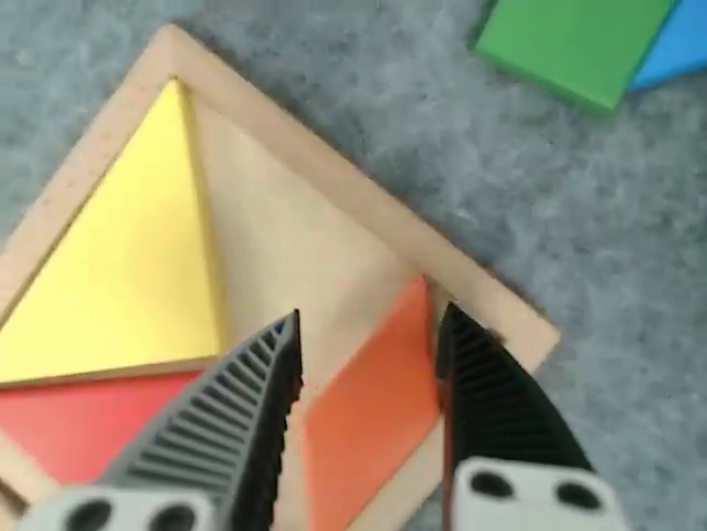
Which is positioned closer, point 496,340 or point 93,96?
point 496,340

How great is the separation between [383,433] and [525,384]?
0.145 ft

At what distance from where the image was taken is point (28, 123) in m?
0.135

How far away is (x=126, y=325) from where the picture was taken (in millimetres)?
127

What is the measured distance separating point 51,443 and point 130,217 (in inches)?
2.42

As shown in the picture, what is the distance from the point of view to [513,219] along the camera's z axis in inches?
5.08

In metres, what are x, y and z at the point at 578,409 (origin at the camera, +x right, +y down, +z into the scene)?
(0.058, 0.037, 0.128)

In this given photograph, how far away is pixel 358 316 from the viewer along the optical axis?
0.128 meters

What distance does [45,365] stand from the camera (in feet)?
0.422

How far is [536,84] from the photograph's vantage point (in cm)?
12.8

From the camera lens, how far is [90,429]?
0.419ft

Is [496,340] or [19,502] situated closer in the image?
[496,340]

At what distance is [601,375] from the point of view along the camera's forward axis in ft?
0.419

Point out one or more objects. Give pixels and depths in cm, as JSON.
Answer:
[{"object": "red triangle", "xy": [77, 425], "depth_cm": 12.8}, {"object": "square wooden tray", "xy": [333, 178], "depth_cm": 12.2}, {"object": "yellow triangle", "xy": [123, 267], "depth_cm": 12.7}]

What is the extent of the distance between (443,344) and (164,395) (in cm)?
7.1

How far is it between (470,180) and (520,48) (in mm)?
33

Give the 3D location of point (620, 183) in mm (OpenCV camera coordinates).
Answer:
(68, -21, 127)
